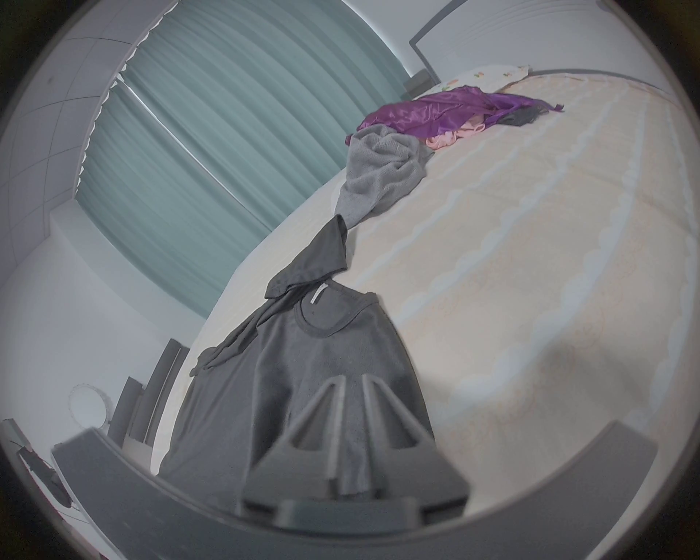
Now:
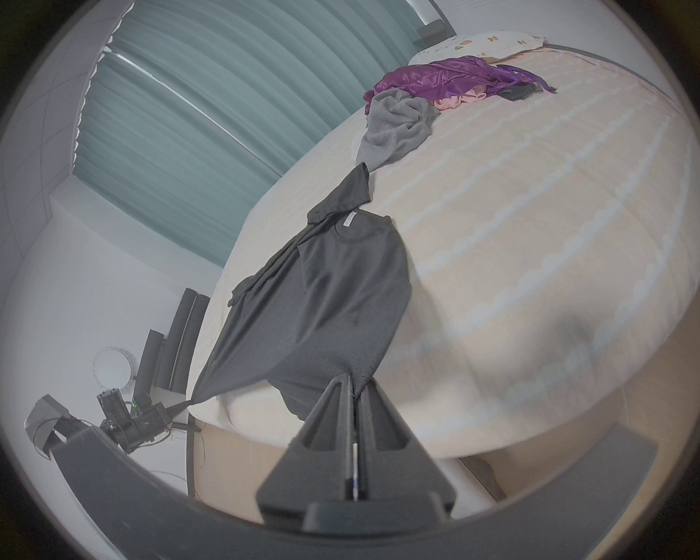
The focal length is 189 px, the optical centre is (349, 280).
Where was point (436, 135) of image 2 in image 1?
[432, 176]
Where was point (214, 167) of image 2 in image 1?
[206, 218]
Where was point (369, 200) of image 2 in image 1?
[345, 267]
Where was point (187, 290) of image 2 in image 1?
[171, 341]
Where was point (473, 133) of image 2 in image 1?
[483, 167]
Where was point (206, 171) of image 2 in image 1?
[198, 221]
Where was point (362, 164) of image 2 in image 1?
[337, 218]
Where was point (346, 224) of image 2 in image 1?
[313, 301]
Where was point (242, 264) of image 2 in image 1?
[214, 328]
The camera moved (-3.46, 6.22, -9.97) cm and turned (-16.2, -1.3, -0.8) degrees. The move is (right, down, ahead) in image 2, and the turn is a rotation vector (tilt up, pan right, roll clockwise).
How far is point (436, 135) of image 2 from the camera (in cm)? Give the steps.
Same point in image 1: (432, 176)
Lens distortion: too large to triangulate
Depth ≈ 30.2 cm
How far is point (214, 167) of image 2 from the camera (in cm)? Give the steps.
Same point in image 1: (206, 218)
Lens distortion: too large to triangulate
Depth ≈ 130.9 cm
